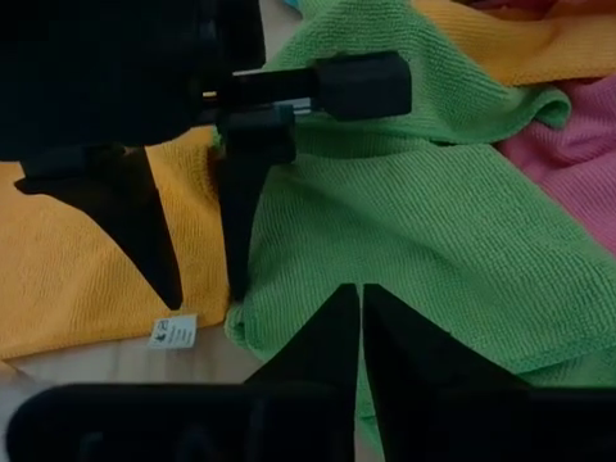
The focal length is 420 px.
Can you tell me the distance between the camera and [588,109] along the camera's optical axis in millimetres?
185

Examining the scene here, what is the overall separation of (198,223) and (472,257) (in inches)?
5.67

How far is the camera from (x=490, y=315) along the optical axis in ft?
0.485

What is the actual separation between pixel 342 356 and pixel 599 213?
179 mm

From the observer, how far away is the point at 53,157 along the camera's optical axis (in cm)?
14.0

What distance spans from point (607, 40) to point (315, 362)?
20.8cm

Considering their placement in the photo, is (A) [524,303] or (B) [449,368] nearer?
(B) [449,368]

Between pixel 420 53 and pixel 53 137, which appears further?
pixel 420 53

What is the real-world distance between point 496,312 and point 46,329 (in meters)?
0.216

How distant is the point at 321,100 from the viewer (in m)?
0.139

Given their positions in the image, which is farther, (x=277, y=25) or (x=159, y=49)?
(x=277, y=25)

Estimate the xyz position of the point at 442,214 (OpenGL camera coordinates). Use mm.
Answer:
(52, 6, -160)

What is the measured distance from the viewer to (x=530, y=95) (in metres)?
0.194

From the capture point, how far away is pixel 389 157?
0.591 feet

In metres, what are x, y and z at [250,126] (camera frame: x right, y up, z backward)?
(-0.019, 0.036, -0.144)

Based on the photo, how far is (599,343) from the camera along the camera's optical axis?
0.140m

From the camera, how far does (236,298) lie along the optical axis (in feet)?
0.612

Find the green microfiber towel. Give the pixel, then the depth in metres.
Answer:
[430,244], 0.158 metres
